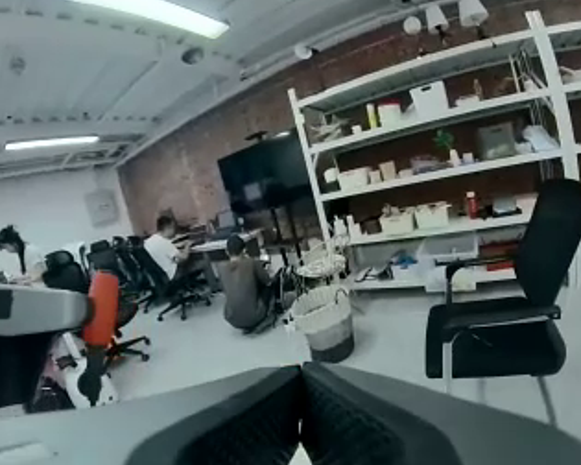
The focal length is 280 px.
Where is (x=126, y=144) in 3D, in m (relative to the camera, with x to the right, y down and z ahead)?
(-3.123, -1.650, 4.833)

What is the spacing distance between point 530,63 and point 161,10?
2927 mm

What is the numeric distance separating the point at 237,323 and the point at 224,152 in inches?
95.21

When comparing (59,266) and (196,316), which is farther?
(196,316)

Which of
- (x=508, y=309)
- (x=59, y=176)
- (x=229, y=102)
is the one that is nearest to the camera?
(x=508, y=309)

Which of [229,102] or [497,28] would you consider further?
[229,102]

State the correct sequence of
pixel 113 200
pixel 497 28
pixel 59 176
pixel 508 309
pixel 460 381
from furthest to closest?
1. pixel 113 200
2. pixel 59 176
3. pixel 497 28
4. pixel 460 381
5. pixel 508 309

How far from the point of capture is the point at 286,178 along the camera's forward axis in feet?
9.40

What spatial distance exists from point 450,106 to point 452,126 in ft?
0.61

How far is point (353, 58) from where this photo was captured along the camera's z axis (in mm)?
2624

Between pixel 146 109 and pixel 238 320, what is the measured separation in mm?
3602

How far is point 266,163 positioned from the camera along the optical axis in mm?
2934

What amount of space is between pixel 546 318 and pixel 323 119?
8.878 feet

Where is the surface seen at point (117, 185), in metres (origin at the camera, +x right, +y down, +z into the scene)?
(-3.739, -1.003, 5.538)

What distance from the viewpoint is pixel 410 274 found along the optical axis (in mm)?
2223

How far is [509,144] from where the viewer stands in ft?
5.36

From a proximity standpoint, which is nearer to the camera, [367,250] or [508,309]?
[508,309]

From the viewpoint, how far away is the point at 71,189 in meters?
4.82

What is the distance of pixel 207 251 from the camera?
13.063 ft

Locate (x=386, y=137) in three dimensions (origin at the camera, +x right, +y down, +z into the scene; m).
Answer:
(0.866, -0.867, 2.398)

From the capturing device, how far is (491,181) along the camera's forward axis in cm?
217.8

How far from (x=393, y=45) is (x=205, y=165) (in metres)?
2.93

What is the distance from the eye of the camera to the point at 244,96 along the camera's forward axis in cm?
340.9
